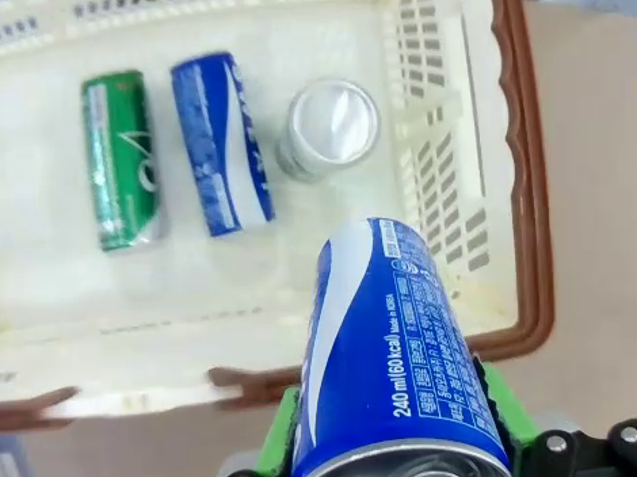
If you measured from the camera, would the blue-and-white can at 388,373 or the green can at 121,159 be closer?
the blue-and-white can
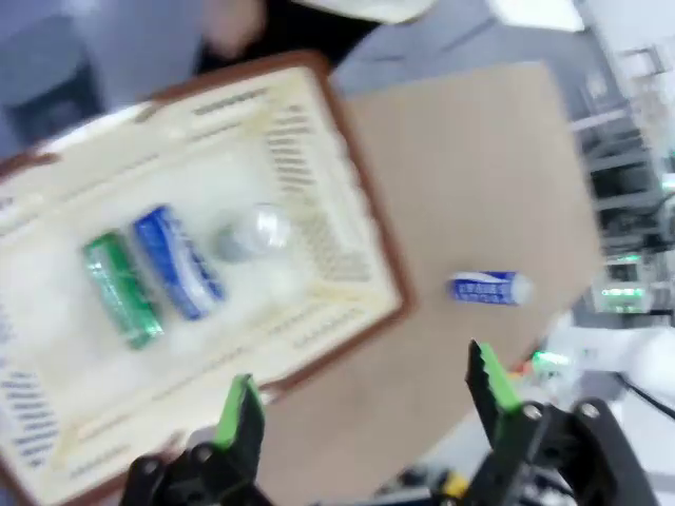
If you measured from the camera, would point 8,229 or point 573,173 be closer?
point 8,229
